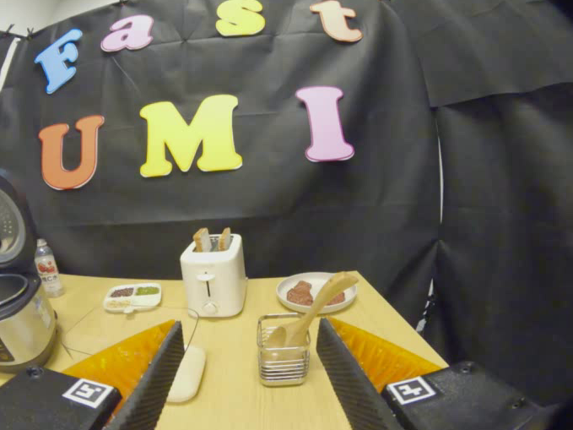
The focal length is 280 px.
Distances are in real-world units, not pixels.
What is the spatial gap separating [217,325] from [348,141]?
2.447 feet

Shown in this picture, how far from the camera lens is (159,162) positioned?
816 millimetres

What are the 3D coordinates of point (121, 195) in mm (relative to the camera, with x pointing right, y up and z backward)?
(-553, 78, -791)

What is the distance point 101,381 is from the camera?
65mm

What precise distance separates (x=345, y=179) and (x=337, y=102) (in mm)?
307

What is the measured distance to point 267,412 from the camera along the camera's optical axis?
27.7 cm

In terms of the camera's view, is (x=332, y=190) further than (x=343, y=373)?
Yes

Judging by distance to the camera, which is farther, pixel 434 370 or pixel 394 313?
pixel 394 313

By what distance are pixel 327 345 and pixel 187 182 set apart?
806 millimetres

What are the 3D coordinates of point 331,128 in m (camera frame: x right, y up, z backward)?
(0.157, 0.324, -0.861)

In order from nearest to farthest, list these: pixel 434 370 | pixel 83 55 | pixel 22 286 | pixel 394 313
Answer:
pixel 434 370
pixel 22 286
pixel 394 313
pixel 83 55

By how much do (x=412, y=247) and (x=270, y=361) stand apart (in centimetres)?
79.1

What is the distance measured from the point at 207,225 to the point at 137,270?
0.318 m

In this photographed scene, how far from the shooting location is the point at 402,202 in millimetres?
917

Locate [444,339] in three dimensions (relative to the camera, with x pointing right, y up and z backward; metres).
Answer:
(0.712, -0.589, -0.909)

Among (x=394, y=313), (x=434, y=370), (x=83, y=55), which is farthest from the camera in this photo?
(x=83, y=55)

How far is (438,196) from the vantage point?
93.5cm

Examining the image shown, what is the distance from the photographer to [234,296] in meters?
0.564

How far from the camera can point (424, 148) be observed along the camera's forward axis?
0.910 m

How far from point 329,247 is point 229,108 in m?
0.631

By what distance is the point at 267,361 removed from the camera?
1.099ft

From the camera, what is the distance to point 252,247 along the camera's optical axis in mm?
872

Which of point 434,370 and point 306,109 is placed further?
point 306,109
